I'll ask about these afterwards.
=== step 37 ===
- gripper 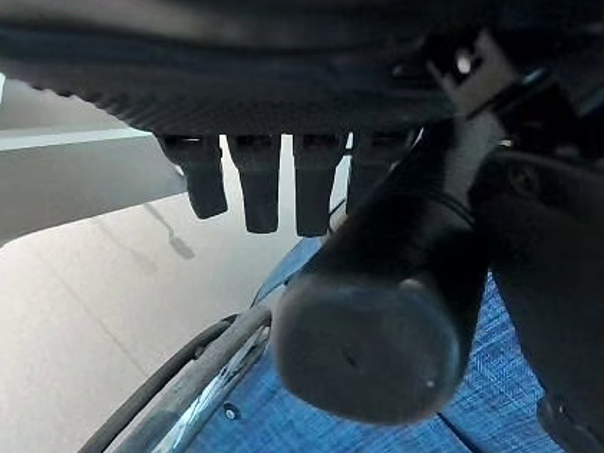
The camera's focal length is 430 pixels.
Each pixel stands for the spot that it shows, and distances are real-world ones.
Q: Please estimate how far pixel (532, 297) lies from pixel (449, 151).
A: ~4.0 cm.
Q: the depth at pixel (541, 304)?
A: ~6.2 cm.
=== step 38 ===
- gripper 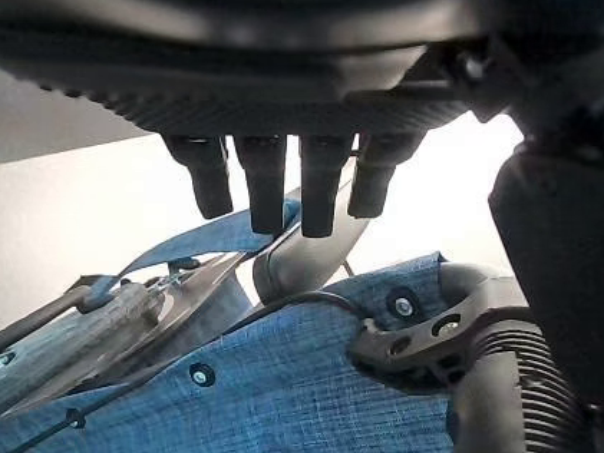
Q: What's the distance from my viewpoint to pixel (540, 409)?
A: ~6.4 cm.
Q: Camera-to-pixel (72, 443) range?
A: ~21.1 cm.
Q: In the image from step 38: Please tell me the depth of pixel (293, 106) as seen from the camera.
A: ~7.3 cm.
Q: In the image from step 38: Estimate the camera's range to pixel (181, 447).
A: ~18.4 cm.
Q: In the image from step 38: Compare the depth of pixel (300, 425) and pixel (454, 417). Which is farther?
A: Pixel (300, 425).
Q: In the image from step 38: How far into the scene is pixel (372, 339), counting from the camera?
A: ~13.2 cm.
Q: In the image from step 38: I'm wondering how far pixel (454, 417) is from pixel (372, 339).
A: ~6.0 cm.
